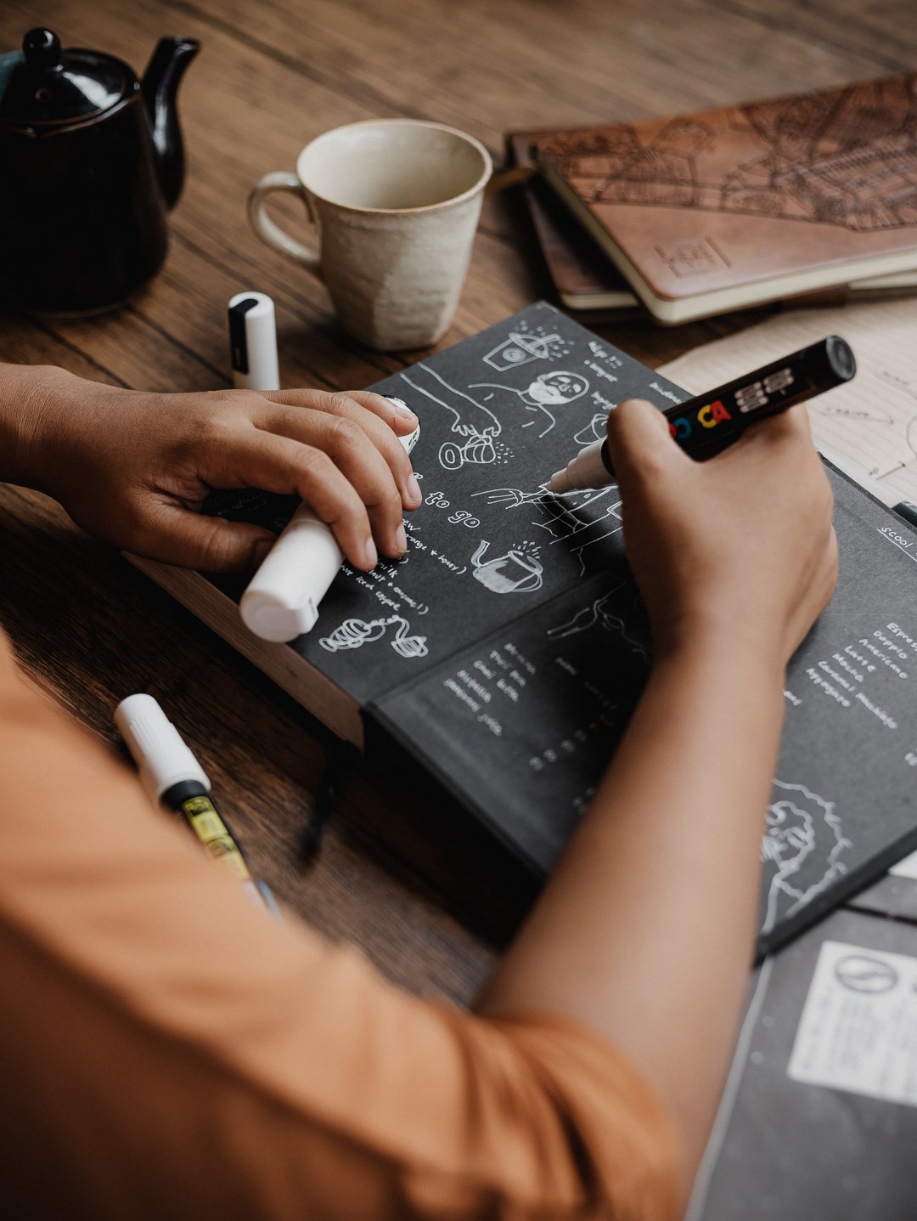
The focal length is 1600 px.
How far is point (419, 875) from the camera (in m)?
0.527
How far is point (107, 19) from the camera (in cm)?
97.8
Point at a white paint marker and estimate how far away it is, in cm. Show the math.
Location: (295, 575)
Edge pixels: (256, 634), (405, 404)
Span in pixels = √((405 − 256)² + (634 − 404)²) = 274 px
Actual span ≈ 9.4 cm
Depth = focal length × actual span ÷ span in pixels = 1600 × 9.4 ÷ 274 = 54.9 cm
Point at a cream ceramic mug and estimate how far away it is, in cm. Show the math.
Location: (385, 223)
Edge pixels: (368, 121), (405, 348)
Span in pixels = √((405 − 368)² + (348 − 121)²) = 230 px
Actual span ≈ 10.3 cm
Depth = focal length × actual span ÷ span in pixels = 1600 × 10.3 ÷ 230 = 71.7 cm
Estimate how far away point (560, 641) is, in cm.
55.6
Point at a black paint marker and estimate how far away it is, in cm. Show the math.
Location: (726, 410)
Edge pixels: (548, 488), (852, 354)
Span in pixels = √((852 − 548)² + (488 − 354)²) = 332 px
Actual span ≈ 11.6 cm
Depth = focal length × actual span ÷ span in pixels = 1600 × 11.6 ÷ 332 = 55.9 cm
